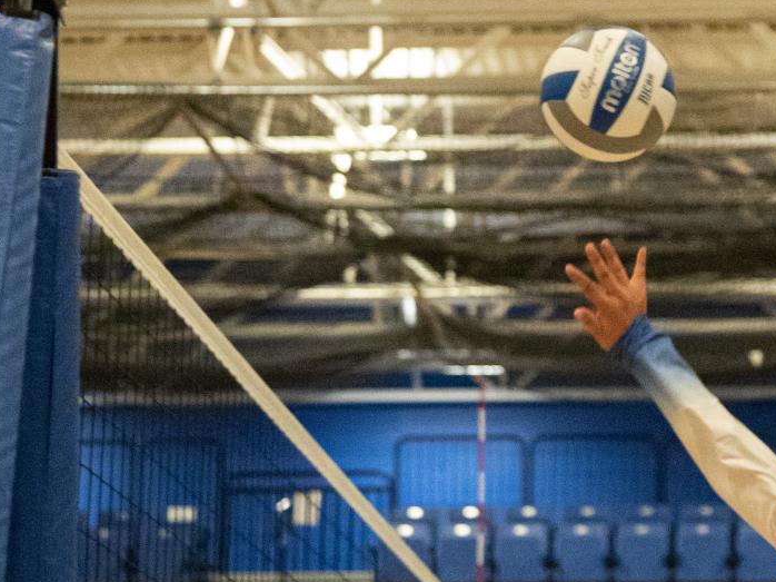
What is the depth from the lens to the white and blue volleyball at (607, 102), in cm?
512.9
